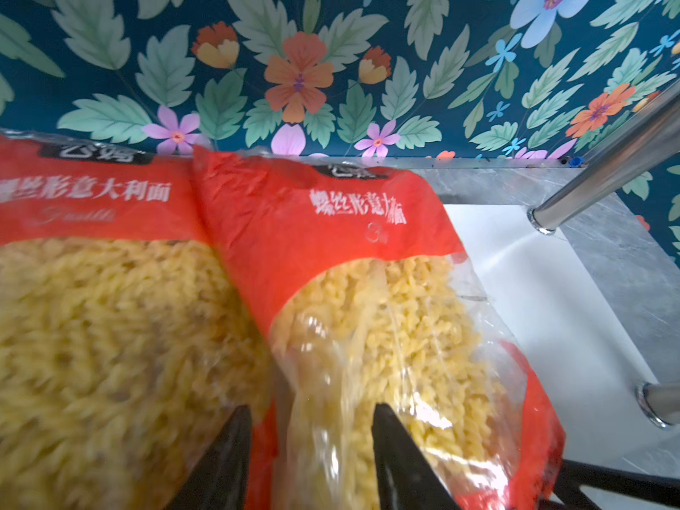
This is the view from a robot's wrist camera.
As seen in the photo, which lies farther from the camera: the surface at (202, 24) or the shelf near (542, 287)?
The shelf near (542, 287).
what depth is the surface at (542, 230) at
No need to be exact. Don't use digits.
Thirty centimetres.
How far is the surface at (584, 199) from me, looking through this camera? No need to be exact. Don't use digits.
Twenty-seven centimetres.
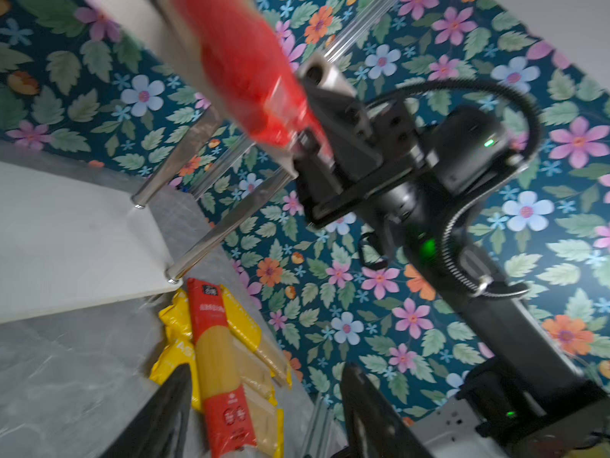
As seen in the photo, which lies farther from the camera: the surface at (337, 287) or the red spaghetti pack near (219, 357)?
The surface at (337, 287).
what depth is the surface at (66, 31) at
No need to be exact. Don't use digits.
Thirty-four centimetres.
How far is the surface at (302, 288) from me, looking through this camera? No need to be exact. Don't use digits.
Eighty centimetres.
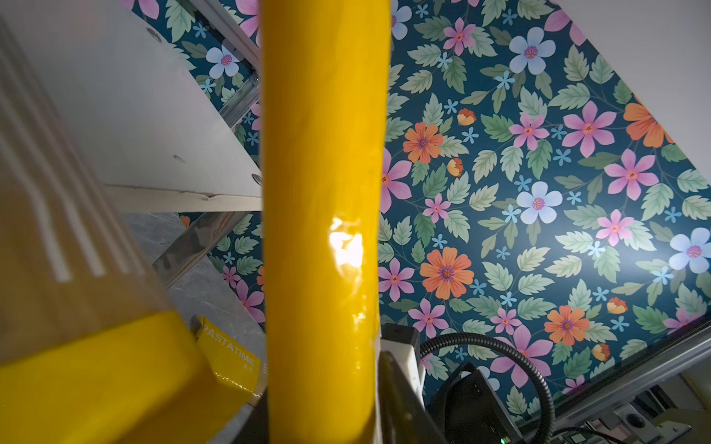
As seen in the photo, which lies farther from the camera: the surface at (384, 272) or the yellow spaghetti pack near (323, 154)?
The surface at (384, 272).
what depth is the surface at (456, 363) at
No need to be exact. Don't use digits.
Sixty-one centimetres.
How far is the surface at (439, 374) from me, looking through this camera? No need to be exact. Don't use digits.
Sixty-two centimetres.
